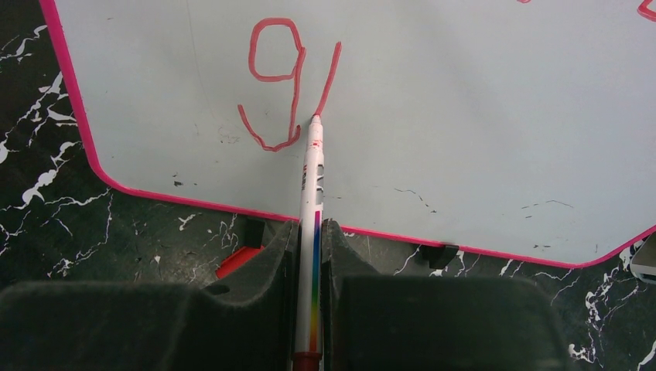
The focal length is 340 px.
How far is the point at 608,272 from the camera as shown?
1.151ft

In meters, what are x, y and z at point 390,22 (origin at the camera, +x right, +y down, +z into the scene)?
(0.028, -0.076, 0.152)

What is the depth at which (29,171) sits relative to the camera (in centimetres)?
24.1

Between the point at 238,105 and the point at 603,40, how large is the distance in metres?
0.184

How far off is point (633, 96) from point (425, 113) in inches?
4.40

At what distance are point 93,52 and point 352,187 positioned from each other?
162 mm

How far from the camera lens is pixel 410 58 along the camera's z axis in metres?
0.165

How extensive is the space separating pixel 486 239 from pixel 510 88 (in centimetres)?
14.3

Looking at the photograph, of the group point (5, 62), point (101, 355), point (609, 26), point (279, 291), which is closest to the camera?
point (101, 355)

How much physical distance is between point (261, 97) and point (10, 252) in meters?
0.218

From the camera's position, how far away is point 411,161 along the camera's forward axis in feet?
0.704

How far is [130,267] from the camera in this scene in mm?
251

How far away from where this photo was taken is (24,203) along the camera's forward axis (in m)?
0.239

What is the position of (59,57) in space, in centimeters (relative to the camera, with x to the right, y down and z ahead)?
(-13.2, -6.5, 16.2)

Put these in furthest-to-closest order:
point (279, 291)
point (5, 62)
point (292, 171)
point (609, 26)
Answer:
point (5, 62) → point (292, 171) → point (609, 26) → point (279, 291)

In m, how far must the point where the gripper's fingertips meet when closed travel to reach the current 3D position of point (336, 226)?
0.016

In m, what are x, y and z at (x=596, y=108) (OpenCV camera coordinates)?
(0.150, -0.045, 0.185)

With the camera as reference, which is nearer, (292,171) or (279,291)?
(279,291)

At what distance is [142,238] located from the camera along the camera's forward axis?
254 mm

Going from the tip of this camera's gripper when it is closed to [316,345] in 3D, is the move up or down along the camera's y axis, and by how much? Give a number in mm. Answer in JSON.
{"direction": "down", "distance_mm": 29}

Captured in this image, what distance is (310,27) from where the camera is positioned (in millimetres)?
154

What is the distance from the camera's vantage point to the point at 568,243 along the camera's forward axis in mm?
282

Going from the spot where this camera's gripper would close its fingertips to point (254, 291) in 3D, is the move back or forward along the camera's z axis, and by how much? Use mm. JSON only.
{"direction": "back", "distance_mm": 77}

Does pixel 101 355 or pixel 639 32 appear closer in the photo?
pixel 101 355

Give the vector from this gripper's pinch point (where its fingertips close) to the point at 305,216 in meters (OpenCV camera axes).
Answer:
(-0.002, -0.006, -0.006)

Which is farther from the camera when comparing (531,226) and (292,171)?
(531,226)

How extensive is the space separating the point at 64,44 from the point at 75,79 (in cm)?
1.9
